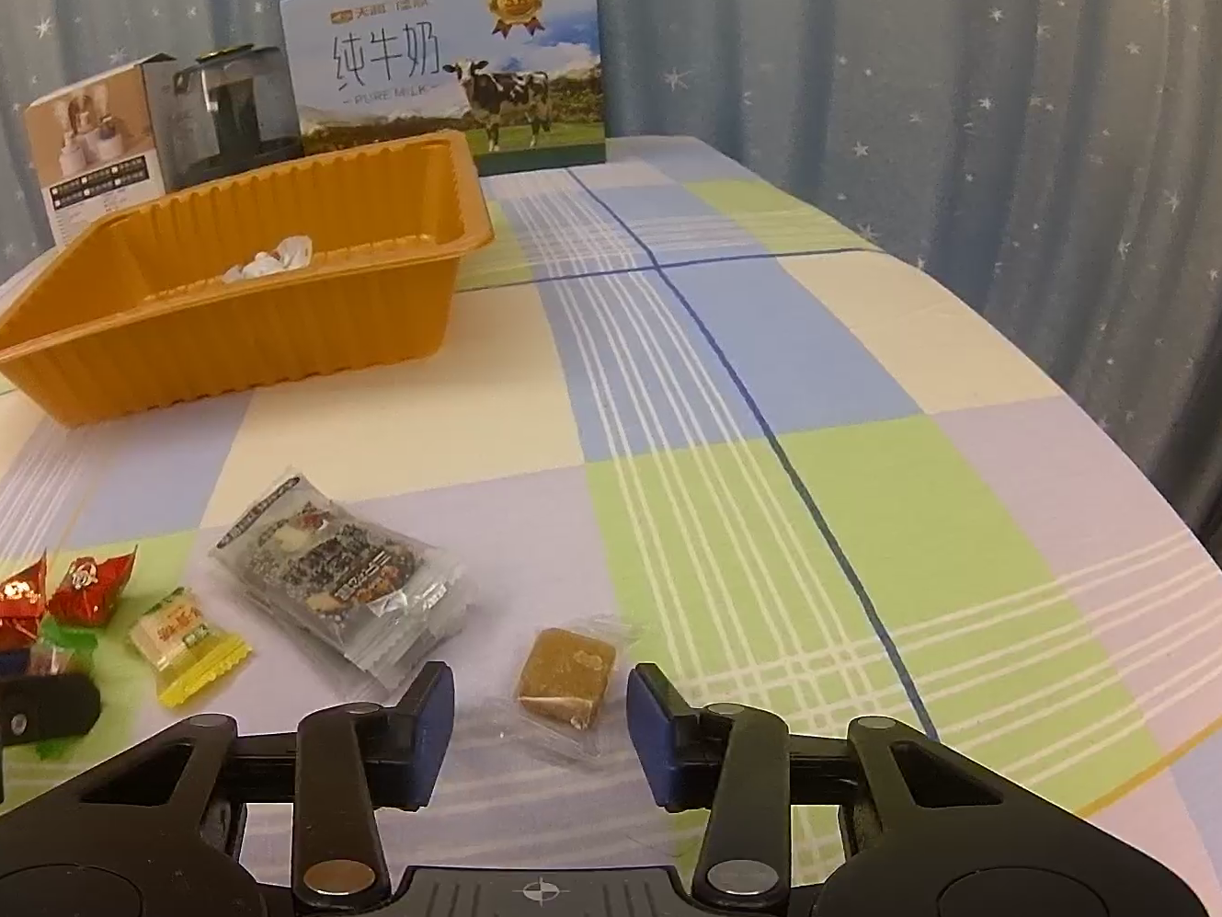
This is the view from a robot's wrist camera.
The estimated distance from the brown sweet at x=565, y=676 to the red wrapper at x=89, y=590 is 0.157 m.
